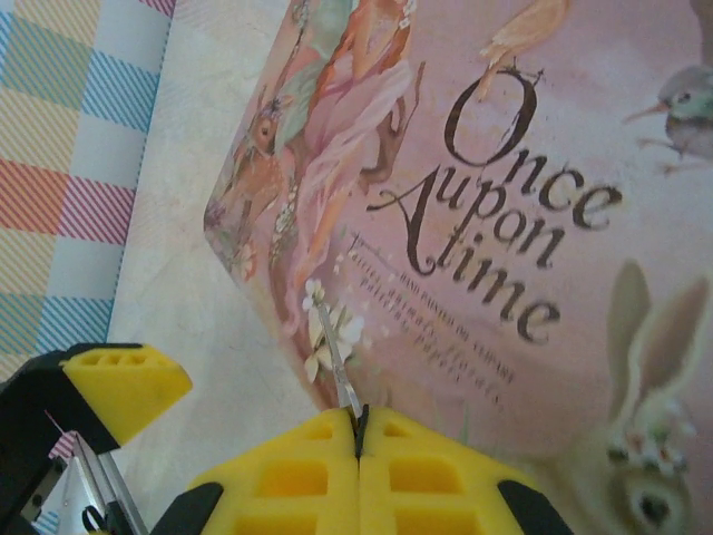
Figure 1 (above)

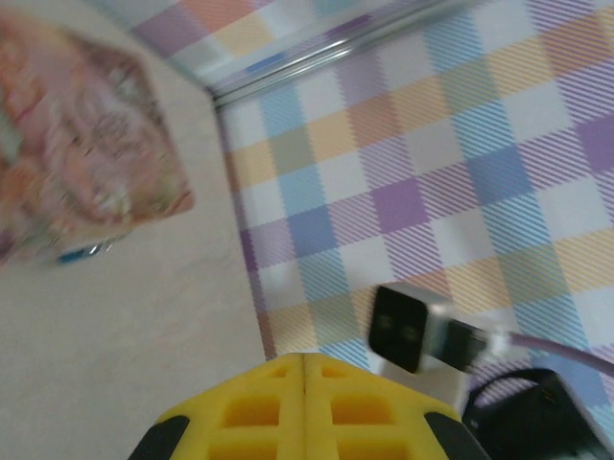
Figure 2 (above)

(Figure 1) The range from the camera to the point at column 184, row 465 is forty-one centimetres.
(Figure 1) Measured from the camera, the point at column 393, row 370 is thirteen centimetres away.
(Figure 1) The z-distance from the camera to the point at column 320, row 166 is seventeen centimetres.
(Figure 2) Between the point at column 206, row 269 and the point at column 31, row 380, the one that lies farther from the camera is the point at column 206, row 269.
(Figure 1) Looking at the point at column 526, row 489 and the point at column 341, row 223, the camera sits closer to the point at column 526, row 489.
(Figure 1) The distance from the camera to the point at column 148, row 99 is sixty-six centimetres.
